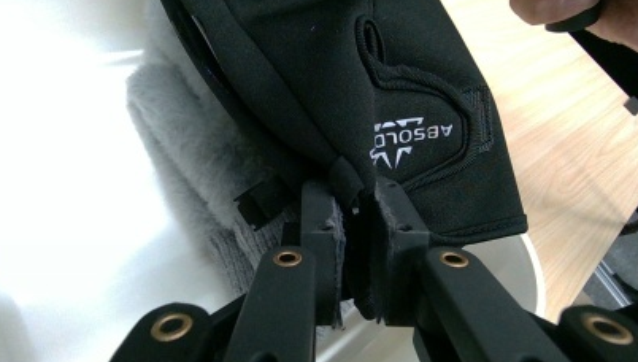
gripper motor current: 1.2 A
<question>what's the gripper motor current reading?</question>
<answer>1.2 A</answer>
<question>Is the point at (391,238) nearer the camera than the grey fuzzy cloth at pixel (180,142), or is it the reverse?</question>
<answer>point at (391,238)</answer>
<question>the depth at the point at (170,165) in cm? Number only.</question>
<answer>21</answer>
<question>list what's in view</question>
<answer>A black fabric item with white lettering, a grey fuzzy knit item, black gripper jaws, a white container, a light wood surface and part of a person's hand.</answer>
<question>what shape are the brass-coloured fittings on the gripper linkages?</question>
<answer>round, ring-like</answer>
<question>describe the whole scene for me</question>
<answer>A black two-jaw gripper is pinching a black fabric item with a white logo, above a fuzzy grey item and a white container. A light wood-grain surface is on the right, with part of a hand at the top right corner. The left side is bright white.</answer>
